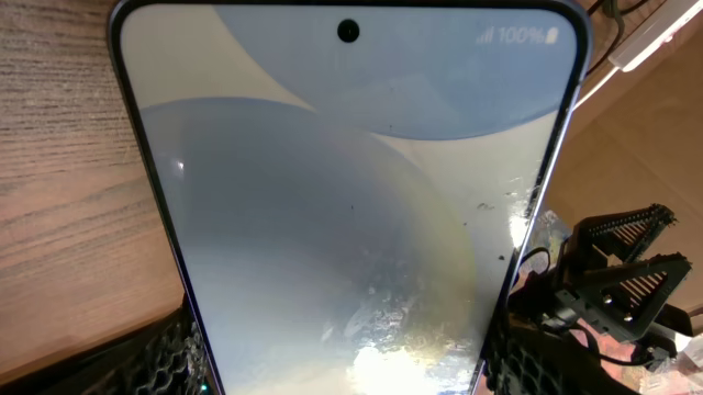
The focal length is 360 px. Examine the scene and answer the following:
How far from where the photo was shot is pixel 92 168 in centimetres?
13.9

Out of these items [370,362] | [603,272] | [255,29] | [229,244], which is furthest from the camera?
[603,272]

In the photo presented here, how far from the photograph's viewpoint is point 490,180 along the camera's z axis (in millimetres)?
67

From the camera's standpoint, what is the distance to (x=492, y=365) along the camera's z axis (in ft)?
0.300

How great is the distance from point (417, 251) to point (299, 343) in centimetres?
4.0

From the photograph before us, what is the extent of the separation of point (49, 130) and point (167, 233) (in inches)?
3.17

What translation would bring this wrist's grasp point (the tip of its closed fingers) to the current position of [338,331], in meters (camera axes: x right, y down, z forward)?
(-0.002, 0.000, -0.006)

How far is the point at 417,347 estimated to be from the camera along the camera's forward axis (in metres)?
0.092

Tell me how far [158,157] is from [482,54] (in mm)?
58

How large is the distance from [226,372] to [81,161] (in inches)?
3.88

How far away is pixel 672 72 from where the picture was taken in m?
0.702

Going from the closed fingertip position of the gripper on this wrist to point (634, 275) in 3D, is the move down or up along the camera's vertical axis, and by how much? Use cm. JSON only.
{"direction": "down", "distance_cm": 3.2}

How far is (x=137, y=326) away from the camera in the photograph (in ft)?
0.939

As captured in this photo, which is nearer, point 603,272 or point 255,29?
point 255,29

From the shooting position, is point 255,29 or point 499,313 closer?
point 255,29

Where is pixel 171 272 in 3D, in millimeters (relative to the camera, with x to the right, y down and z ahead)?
(-125, 52, 246)

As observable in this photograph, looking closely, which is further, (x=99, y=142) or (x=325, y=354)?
(x=99, y=142)

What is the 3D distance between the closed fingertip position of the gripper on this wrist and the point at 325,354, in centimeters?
1.0

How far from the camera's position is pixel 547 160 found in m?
0.065

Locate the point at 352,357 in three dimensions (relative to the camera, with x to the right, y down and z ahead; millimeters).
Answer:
(0, 42, 94)

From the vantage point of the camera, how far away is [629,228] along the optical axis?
0.377m

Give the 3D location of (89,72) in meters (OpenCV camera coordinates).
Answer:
(-0.081, -0.039, 0.109)

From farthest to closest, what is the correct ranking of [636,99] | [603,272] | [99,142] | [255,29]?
[636,99], [603,272], [99,142], [255,29]

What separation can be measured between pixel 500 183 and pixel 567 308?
14.59 inches

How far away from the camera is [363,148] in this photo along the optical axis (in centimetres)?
6.4

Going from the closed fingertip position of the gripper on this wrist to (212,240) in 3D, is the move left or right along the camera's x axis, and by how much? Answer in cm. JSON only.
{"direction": "left", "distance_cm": 2.8}

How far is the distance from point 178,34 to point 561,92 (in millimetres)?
62
